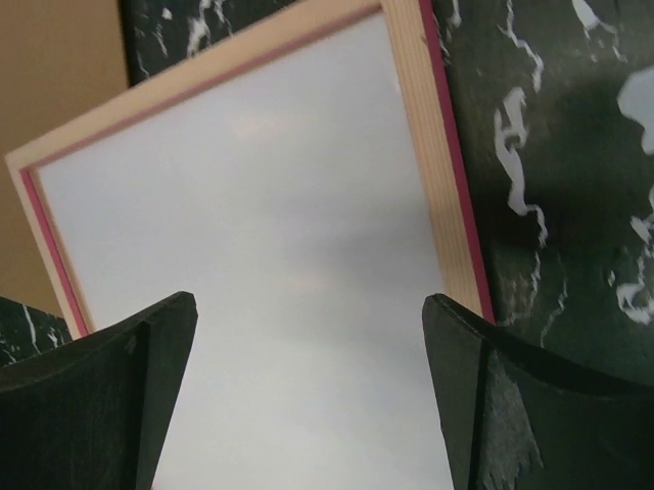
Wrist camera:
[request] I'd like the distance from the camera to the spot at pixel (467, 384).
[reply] Around 0.102 metres.
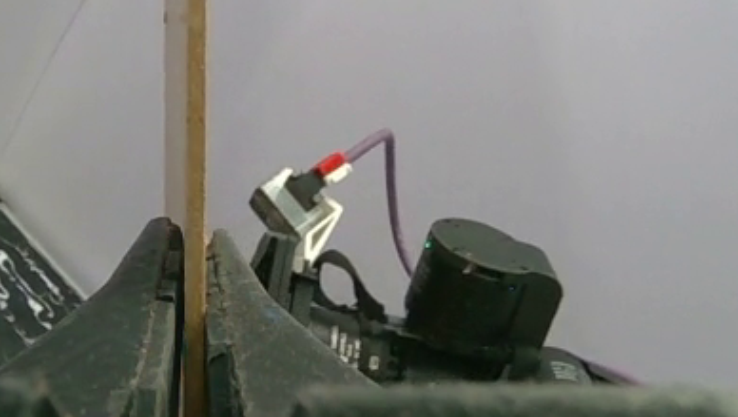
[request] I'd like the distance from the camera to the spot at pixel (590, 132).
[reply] Around 0.796 metres.
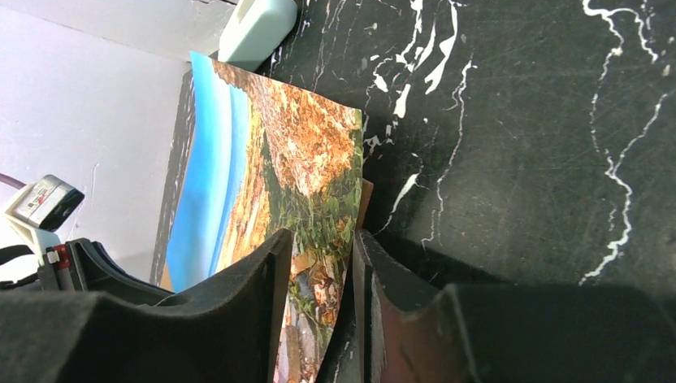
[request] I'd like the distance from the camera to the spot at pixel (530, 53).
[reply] Around 0.107 metres.
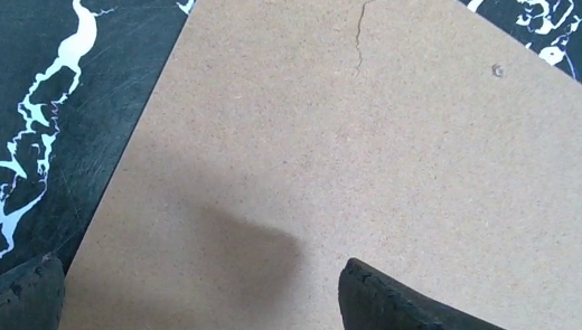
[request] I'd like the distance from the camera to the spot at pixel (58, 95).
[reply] Around 0.140 metres.
